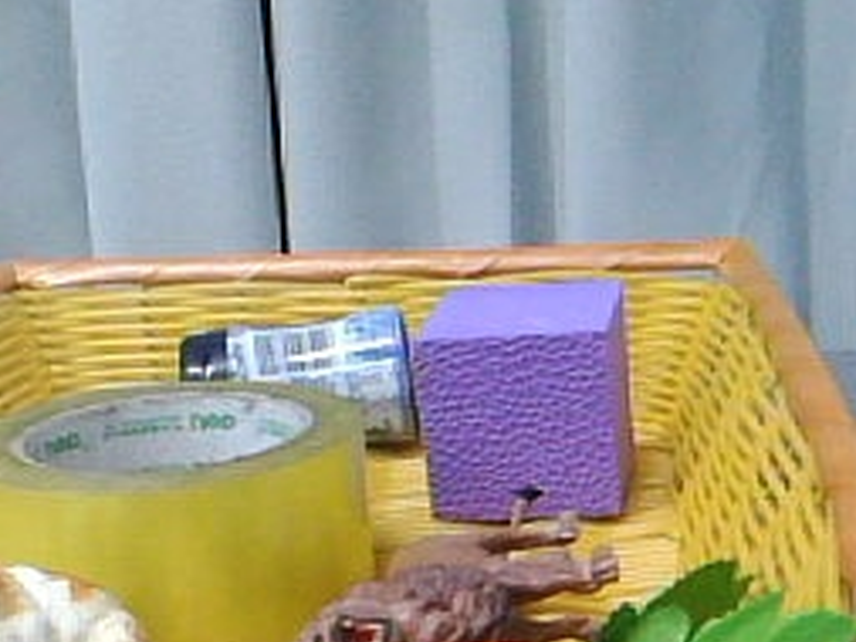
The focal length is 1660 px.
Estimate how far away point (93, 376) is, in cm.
61.7
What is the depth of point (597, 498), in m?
0.513
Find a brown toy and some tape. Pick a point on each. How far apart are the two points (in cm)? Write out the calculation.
Brown toy: at (458, 586), depth: about 39.0 cm
Tape: at (201, 501), depth: about 41.6 cm
Offset in the image plane: about 6.8 cm
Depth offset = 41.6 - 39.0 = 2.6 cm
Total distance = sqrt(offset in the image plane^2 + depth offset^2) = sqrt(6.8^2 + 2.6^2) = 7.3 cm
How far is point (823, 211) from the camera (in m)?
0.761
